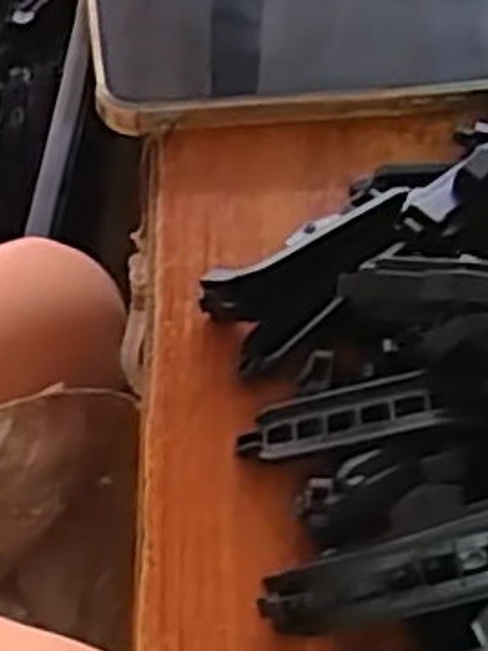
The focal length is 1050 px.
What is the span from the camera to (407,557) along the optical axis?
0.26m

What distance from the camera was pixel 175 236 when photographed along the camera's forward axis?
0.35 meters

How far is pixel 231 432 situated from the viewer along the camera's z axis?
303mm

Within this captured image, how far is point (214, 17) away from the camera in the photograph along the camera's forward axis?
0.40 m

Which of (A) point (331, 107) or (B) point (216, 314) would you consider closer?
(B) point (216, 314)

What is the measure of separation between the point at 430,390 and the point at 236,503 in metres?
0.06

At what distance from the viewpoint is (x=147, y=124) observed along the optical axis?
36.6 cm

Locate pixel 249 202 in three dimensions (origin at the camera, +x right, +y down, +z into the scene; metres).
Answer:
(0.002, -0.040, 0.357)

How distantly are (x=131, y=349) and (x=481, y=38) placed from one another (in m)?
0.18

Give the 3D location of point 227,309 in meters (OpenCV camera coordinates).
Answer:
(-0.005, -0.005, 0.321)

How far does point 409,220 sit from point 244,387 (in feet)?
0.22

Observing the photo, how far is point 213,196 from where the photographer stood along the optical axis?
35.5 centimetres

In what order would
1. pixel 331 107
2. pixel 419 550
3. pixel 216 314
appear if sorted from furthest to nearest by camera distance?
1. pixel 331 107
2. pixel 216 314
3. pixel 419 550

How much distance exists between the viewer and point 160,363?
1.039 feet

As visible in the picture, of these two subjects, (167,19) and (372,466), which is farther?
(167,19)

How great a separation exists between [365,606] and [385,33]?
218 millimetres

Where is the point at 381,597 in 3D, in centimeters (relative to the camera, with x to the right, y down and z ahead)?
(3.5, 6.9, 26.3)

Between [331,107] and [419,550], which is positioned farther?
[331,107]

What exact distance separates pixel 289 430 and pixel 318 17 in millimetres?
174

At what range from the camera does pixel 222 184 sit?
0.36 metres

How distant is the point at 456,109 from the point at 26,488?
0.20m

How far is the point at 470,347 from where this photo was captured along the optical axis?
0.28 metres

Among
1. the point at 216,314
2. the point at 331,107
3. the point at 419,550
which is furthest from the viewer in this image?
the point at 331,107
